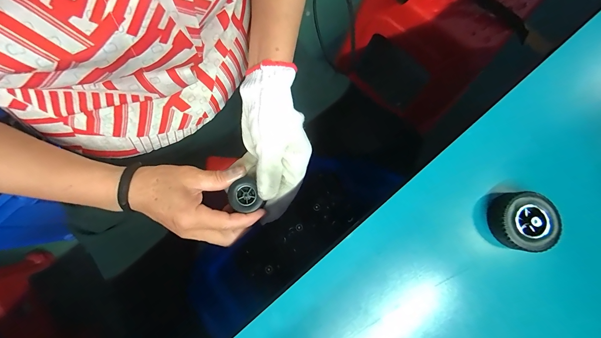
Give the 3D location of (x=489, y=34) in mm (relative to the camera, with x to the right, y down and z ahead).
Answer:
(336, -240, 477)

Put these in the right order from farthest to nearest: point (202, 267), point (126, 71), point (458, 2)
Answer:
1. point (202, 267)
2. point (458, 2)
3. point (126, 71)

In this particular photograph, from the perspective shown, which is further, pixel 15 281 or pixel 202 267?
pixel 15 281

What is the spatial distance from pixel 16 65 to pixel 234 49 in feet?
0.603

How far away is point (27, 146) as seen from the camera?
0.821 feet

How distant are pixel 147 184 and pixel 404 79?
1.886ft

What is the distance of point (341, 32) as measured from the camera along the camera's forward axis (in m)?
0.633

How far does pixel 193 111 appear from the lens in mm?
288

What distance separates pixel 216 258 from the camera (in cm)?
68.9

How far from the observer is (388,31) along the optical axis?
57.3 cm

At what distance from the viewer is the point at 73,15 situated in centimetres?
16.2

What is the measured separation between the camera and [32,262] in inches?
33.46

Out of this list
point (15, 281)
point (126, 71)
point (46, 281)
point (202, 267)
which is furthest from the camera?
point (46, 281)

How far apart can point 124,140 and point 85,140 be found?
0.040 metres

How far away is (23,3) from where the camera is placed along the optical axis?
15.2 cm

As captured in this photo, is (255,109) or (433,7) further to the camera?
(433,7)

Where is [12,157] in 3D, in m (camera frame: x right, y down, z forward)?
(-0.255, -0.010, 0.238)

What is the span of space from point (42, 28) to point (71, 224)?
0.355 metres

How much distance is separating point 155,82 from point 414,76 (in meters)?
0.543

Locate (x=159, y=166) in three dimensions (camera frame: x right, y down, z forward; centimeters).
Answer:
(-14.0, -0.2, 26.7)

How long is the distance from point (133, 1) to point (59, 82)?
8.5 cm

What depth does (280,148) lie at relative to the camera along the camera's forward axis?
26.5 cm

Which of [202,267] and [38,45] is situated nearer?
[38,45]
